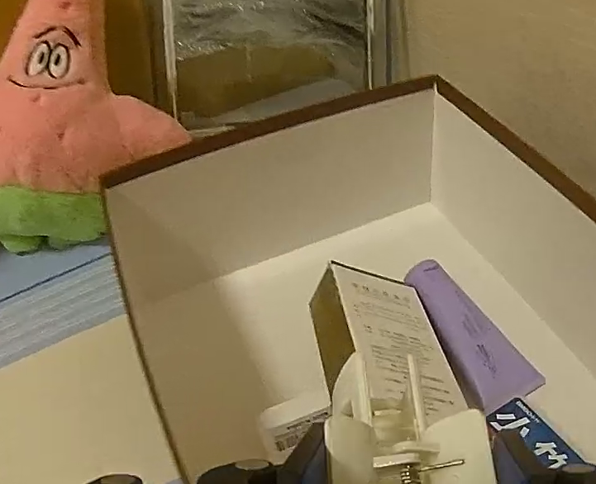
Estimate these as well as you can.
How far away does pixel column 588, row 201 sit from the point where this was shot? 310 mm.
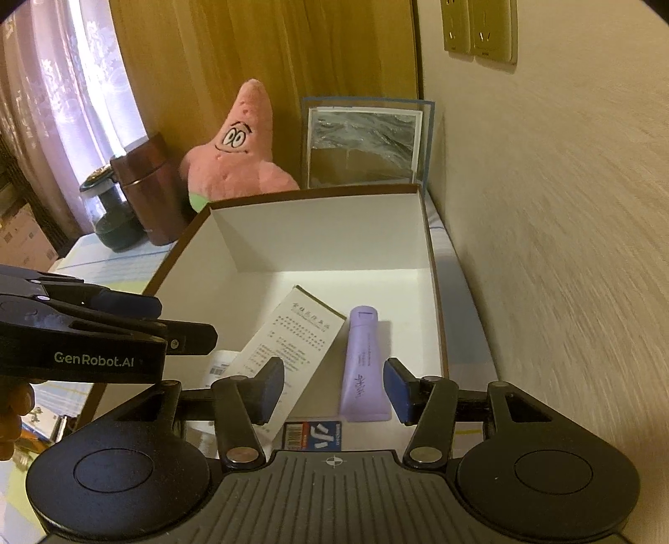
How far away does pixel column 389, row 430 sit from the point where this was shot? 249 mm.
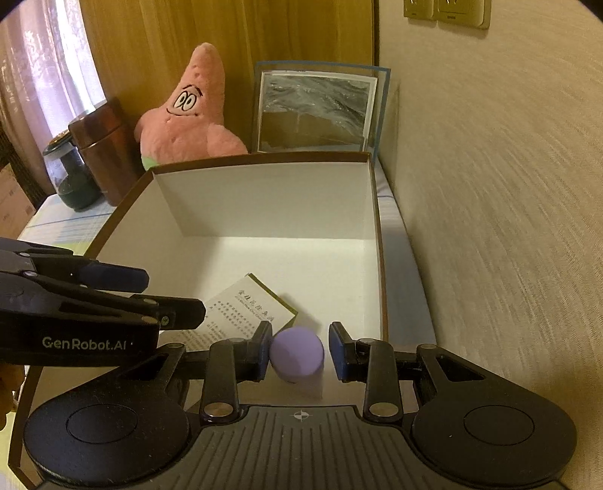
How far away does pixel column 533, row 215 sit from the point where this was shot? 112 mm.
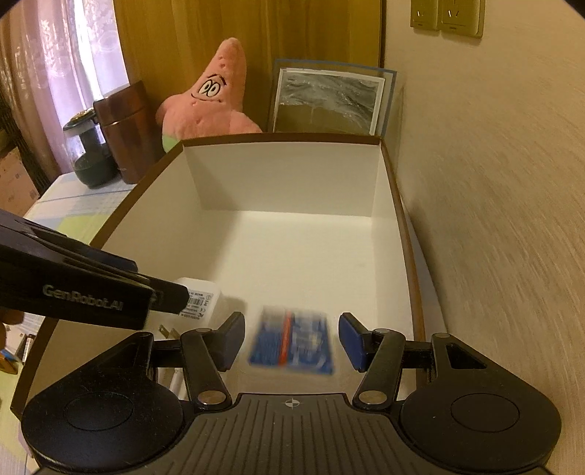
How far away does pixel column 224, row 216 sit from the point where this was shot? 377 mm.
